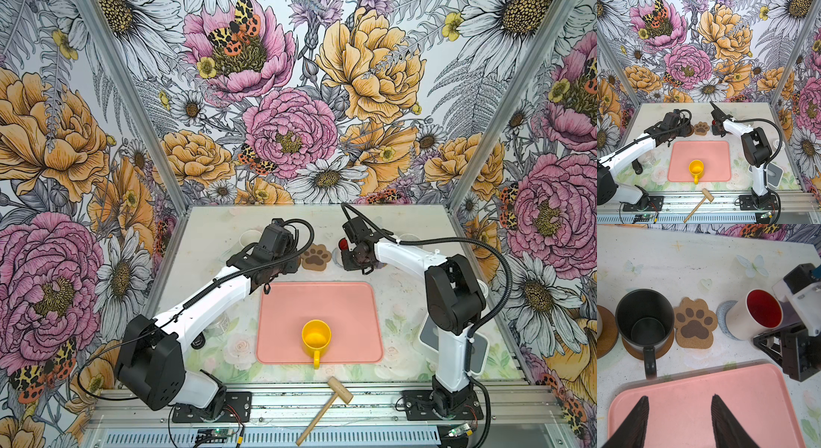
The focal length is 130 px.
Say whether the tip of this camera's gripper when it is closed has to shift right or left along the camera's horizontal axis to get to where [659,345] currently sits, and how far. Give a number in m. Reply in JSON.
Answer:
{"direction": "left", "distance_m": 0.051}

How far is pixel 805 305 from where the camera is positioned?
8.70 inches

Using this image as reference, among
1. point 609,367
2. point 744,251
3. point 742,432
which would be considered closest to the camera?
point 742,432

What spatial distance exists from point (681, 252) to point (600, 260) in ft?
0.687

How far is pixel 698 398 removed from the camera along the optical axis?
26.1cm

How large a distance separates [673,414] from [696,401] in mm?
50

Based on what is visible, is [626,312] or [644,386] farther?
[644,386]

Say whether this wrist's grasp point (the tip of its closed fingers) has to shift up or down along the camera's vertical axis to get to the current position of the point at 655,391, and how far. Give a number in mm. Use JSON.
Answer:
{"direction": "down", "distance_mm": 54}

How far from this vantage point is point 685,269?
33.6 centimetres

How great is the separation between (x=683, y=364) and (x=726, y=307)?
176 mm

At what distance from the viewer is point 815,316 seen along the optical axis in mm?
221

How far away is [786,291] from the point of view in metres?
0.223

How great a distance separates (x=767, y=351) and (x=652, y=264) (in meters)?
0.324

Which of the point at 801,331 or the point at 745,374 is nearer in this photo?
the point at 801,331

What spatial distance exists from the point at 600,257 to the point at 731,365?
396 mm

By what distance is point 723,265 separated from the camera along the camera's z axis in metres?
0.393

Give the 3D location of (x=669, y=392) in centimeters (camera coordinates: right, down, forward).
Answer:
(-7.8, 10.5, 24.0)

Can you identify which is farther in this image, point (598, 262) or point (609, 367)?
point (598, 262)

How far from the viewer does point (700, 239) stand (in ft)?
1.268

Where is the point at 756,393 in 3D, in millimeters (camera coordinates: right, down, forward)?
(103, 122, 319)

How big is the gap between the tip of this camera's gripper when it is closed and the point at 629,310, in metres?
0.161

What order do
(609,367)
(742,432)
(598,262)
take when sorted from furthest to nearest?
(598,262) → (609,367) → (742,432)

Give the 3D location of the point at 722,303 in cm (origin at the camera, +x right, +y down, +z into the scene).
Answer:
(3.3, -8.1, 34.6)

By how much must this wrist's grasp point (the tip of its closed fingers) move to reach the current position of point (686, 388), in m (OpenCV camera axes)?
(-0.026, 0.053, 0.161)

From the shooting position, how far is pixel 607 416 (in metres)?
0.179

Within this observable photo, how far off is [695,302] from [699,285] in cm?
5.9

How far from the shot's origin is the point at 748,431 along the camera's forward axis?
288mm
